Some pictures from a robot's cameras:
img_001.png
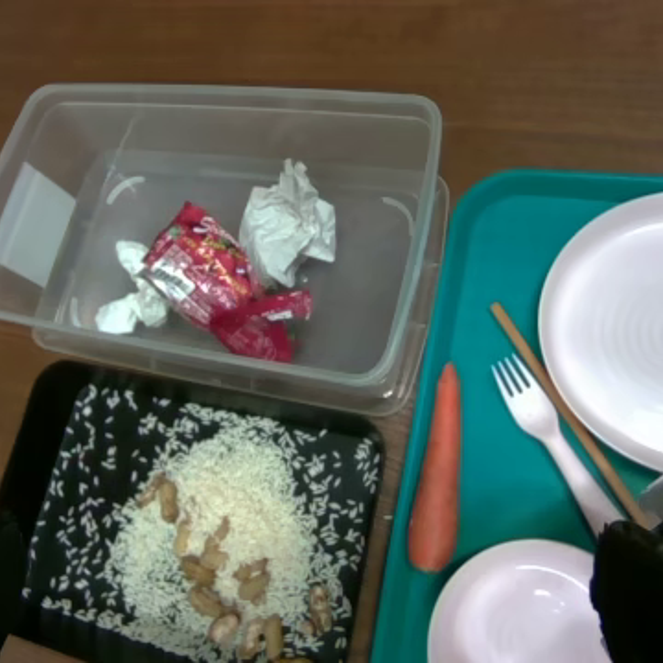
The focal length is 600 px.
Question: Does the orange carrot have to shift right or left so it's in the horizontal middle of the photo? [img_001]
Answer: Left

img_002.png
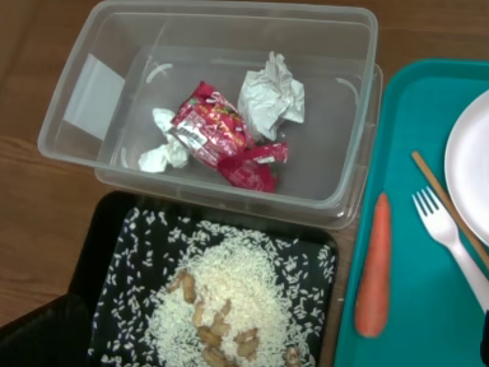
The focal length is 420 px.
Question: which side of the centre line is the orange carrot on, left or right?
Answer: Right

